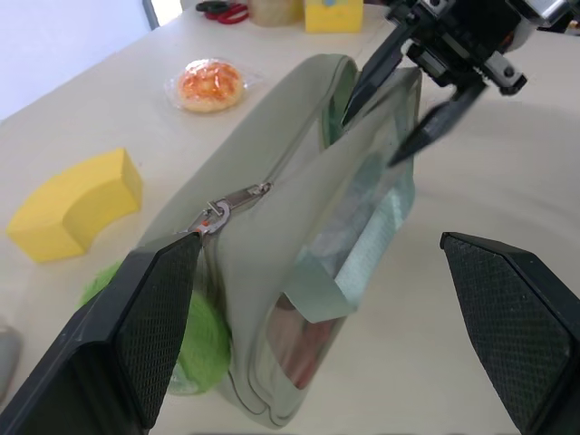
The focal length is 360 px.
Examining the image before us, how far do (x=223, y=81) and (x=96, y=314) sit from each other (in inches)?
18.15

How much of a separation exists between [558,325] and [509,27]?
7.54 inches

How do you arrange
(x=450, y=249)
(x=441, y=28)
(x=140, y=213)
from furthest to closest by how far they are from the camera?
(x=140, y=213) → (x=441, y=28) → (x=450, y=249)

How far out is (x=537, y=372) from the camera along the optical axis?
0.064 metres

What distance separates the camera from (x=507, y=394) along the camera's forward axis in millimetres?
72

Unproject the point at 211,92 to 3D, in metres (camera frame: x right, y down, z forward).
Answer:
(-0.103, -0.166, 0.467)

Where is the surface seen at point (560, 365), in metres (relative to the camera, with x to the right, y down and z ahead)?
(0.046, 0.025, 0.060)

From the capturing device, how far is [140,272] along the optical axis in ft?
0.231

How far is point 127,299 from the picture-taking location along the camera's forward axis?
0.064m

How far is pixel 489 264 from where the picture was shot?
8.0cm

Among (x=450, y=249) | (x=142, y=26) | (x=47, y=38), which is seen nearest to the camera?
(x=450, y=249)

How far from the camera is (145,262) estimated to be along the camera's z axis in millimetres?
73

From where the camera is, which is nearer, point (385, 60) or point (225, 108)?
point (385, 60)

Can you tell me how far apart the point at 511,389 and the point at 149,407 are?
0.234 feet

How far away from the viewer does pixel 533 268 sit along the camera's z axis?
71 mm

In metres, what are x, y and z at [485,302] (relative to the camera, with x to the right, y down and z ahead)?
(0.045, 0.019, 0.082)

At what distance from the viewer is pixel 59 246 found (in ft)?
1.090

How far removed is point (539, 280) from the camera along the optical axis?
0.224 feet

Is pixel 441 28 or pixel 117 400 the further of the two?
pixel 441 28

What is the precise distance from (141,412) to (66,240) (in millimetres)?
321

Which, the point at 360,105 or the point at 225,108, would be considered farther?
the point at 225,108

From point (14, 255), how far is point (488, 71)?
1.402 feet

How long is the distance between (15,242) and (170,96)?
0.276 metres
